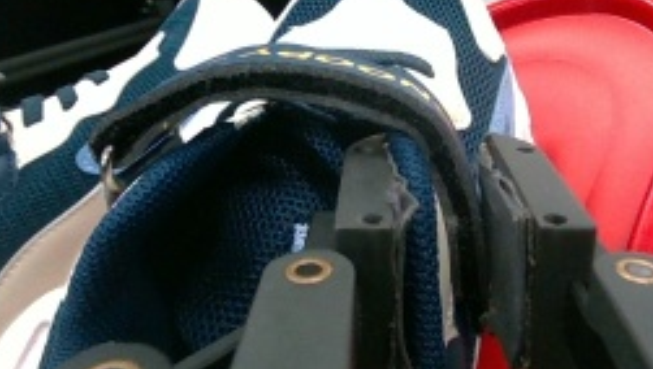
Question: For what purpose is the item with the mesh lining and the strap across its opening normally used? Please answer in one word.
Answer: Walking

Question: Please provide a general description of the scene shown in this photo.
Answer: A dark gripper with two jaws is positioned around the edge of a navy mesh shoe that has a strap across its opening. Further navy and white shoe material is visible behind it, and a smooth red surface lies to the right.

Question: the depth at the spot at pixel (258, 175)?
Answer: 5.2 in.

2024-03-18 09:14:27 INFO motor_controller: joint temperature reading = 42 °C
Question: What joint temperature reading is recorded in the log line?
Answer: The recorded joint temperature reading is 42 °C.

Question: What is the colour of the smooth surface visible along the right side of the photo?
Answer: Bright red

